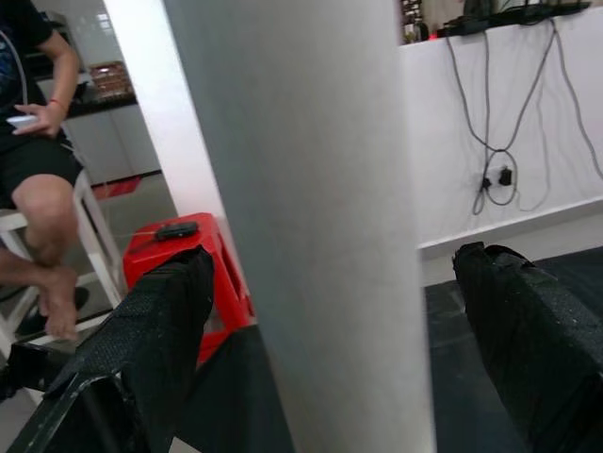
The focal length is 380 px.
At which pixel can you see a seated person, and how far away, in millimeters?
(33, 142), 1008 millimeters

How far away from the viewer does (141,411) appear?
64 millimetres

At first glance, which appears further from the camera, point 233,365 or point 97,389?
point 233,365

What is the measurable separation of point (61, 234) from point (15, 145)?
0.256 meters

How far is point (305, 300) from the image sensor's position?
2.88 inches

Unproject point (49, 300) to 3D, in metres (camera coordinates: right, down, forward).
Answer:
(-0.756, 0.238, 1.139)

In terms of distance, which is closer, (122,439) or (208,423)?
(122,439)

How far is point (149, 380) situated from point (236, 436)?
0.641ft

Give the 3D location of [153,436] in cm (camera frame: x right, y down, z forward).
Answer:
(-2.6, 3.8, 6.6)

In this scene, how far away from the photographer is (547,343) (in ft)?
0.219

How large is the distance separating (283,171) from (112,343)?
4.1 centimetres

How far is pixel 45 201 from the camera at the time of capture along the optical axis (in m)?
0.959

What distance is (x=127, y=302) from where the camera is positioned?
0.246 feet

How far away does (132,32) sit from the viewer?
1079 millimetres

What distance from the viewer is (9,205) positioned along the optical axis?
3.274ft

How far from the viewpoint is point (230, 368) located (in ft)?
0.918

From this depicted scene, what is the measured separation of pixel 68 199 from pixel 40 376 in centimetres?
94.3

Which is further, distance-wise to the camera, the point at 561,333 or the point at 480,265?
the point at 480,265
